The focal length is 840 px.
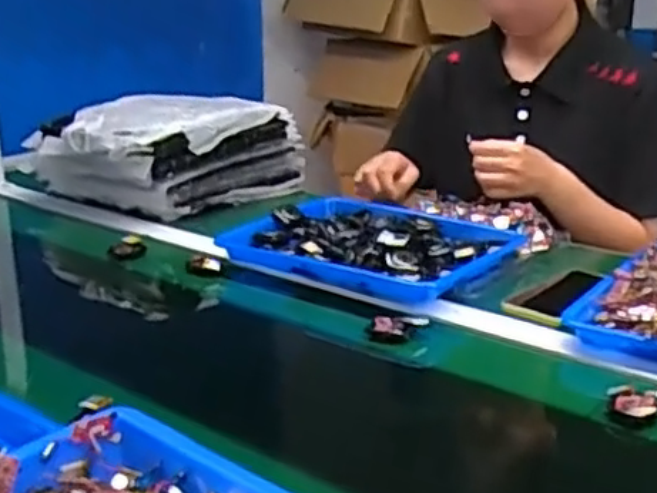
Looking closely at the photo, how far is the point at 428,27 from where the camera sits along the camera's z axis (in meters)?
2.108

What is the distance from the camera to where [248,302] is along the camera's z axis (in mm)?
1027

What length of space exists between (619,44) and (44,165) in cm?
83.1

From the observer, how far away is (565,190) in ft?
3.536

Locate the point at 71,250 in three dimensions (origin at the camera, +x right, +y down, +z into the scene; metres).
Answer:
(-0.380, 0.005, 1.277)

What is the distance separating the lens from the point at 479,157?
1075mm

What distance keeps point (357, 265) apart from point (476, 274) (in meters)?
0.137

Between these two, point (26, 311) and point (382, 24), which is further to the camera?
point (382, 24)

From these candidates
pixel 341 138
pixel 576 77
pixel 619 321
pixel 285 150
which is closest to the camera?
pixel 619 321

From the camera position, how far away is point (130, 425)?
22.74 inches

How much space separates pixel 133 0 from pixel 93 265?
67.6 cm

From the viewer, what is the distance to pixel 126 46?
1.708 m

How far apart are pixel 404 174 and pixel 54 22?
743 millimetres

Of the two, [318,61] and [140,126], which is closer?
[140,126]

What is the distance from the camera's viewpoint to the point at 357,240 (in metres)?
0.965

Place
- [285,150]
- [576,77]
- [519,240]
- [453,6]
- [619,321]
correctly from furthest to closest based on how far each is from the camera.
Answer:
[453,6]
[285,150]
[576,77]
[519,240]
[619,321]

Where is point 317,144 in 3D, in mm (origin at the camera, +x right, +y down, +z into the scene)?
(-32, -296, 2462)

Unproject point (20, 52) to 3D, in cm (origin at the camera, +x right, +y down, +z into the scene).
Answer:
(-50.9, -32.3, 143.2)

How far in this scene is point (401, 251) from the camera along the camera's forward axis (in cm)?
94.9

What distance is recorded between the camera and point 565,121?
3.823ft

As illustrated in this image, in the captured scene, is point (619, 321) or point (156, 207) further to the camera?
point (156, 207)

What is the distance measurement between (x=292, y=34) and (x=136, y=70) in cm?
82.6

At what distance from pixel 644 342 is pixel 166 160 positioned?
685 millimetres
